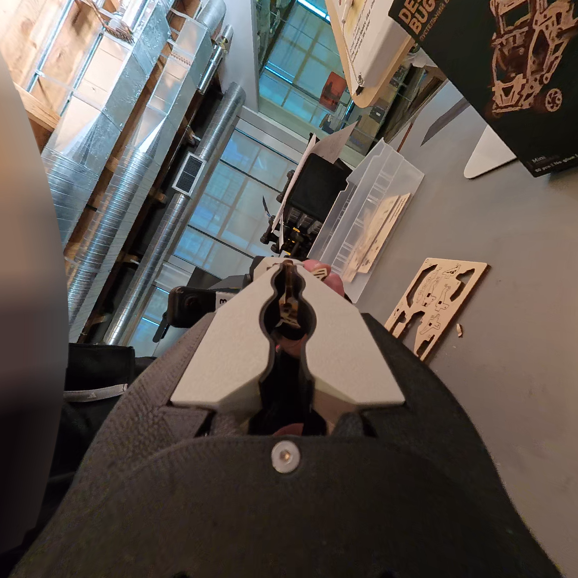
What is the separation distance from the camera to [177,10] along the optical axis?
112.42 inches

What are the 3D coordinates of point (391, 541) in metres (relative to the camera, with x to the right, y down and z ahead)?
(0.017, 0.041, 0.039)

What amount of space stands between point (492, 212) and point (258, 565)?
12.45 inches

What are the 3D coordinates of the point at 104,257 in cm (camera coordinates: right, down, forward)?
(-230.8, -39.8, 304.0)

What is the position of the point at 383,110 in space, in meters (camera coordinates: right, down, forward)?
(1.787, -3.372, 4.577)

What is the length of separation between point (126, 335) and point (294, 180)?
4876 millimetres

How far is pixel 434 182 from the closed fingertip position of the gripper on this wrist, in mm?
365

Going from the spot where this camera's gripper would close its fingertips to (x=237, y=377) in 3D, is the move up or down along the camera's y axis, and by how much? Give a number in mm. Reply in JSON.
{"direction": "down", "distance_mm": 40}

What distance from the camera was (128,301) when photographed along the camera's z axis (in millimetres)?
4158

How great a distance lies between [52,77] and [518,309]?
377.4cm

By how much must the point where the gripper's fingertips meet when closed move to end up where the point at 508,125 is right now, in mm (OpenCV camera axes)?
(170, -112, 36)

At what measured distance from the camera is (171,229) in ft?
14.27

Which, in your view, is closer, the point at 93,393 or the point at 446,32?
the point at 446,32

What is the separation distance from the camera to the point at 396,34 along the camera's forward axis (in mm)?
224

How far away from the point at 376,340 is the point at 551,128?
0.22 meters

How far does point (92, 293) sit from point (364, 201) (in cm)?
378.4

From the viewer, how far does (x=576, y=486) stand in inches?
4.48

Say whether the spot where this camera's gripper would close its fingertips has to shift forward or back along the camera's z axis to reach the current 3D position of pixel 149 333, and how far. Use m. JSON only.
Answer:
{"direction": "forward", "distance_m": 4.526}

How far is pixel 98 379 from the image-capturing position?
252 mm

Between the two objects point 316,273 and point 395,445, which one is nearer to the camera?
point 395,445

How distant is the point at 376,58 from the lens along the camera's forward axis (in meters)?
0.25

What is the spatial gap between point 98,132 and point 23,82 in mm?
649

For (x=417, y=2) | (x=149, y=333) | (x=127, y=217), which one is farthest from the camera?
(x=149, y=333)

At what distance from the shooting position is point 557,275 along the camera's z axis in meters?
0.16

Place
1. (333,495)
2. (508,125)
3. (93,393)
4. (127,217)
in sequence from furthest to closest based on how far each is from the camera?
(127,217), (93,393), (508,125), (333,495)

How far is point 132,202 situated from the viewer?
119.60 inches
